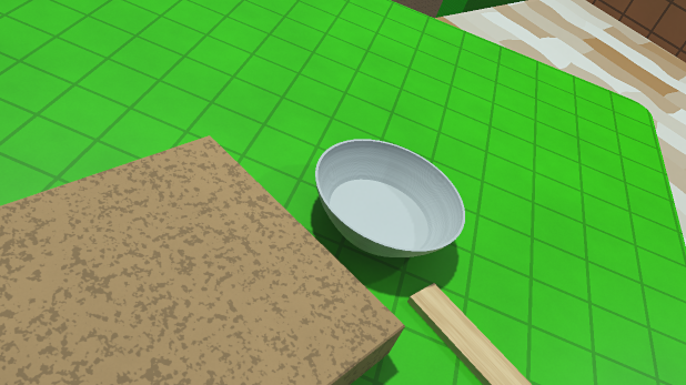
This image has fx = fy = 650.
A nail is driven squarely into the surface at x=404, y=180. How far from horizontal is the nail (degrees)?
38
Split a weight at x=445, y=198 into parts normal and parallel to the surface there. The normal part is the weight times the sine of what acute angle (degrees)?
30
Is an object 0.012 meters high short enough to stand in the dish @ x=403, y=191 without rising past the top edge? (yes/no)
Yes
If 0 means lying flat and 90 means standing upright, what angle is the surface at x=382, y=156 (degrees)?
59
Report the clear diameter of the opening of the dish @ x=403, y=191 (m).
0.083
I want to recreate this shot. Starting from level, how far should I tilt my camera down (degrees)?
40
